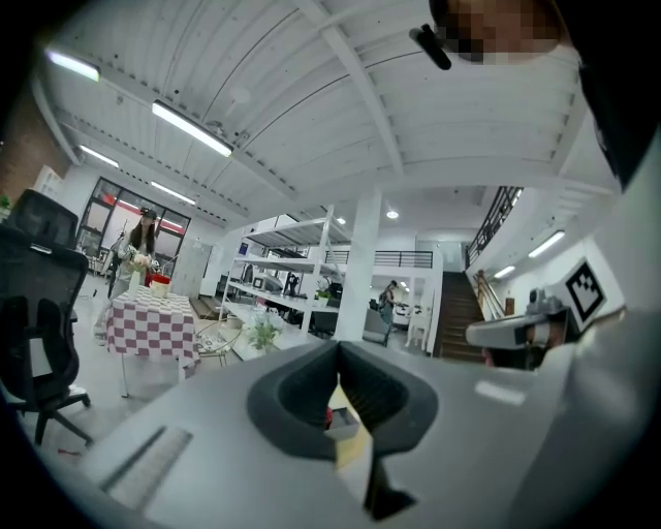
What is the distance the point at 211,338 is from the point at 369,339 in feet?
5.76

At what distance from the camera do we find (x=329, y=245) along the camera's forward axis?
1475 millimetres

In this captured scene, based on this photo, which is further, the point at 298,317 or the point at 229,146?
the point at 298,317

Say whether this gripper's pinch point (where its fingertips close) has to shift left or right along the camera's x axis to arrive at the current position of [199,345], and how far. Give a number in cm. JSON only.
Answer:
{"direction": "left", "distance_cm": 117.7}

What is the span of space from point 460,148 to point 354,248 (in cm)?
172.9

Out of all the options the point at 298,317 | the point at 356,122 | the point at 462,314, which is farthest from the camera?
the point at 462,314

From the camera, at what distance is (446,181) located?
1.43 meters

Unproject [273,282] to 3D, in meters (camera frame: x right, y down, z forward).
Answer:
(-0.829, 0.264, 2.046)

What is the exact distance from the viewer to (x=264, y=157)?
6.490 ft

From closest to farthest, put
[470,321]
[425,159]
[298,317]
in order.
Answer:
[425,159]
[298,317]
[470,321]

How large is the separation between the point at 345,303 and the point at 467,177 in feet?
6.59

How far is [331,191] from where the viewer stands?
2335 mm

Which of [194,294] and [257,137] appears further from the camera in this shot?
[194,294]

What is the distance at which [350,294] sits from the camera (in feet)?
5.30

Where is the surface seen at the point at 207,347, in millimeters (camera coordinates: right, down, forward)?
(-1115, 745, 1049)

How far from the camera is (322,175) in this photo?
2.24 metres

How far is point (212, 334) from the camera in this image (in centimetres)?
219.0

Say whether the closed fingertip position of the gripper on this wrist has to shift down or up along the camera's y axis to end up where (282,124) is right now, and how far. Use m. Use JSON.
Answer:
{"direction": "up", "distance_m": 1.694}

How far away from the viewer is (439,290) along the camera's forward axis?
108.13 inches

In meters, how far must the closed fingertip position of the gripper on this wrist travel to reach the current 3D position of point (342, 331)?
1.57

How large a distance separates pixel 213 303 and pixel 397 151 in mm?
5341

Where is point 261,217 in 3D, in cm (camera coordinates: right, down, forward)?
(-176.2, -113.0, 354.3)

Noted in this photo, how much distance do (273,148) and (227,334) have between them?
295.1 cm

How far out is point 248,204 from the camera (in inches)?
137.23

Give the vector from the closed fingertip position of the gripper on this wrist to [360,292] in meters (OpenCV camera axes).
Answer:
(0.282, 0.261, 1.510)

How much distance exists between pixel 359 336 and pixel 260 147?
277.8cm

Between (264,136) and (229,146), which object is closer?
(229,146)
